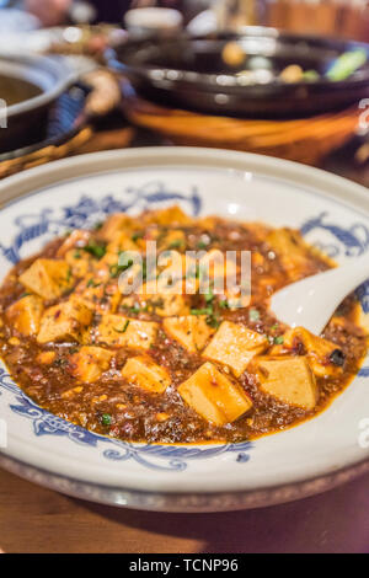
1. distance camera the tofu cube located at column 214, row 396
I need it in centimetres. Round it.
30 centimetres
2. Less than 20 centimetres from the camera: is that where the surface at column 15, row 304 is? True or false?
False
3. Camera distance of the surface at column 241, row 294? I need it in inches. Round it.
14 inches
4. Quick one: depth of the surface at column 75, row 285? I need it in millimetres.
378 millimetres
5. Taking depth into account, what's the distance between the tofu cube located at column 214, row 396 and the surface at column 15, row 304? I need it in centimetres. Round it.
11 centimetres
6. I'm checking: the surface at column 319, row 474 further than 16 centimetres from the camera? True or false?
True
